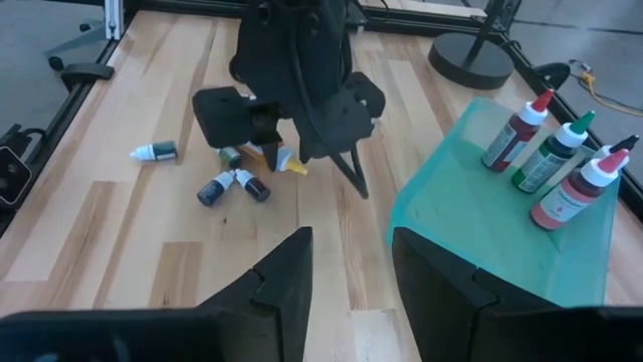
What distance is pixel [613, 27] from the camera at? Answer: 128.5 in
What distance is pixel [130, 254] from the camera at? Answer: 12.0 in
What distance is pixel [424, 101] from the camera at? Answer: 20.9 in
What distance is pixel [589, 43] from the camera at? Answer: 116.2 in
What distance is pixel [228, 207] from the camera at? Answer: 13.9 in
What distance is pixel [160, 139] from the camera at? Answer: 15.7 in
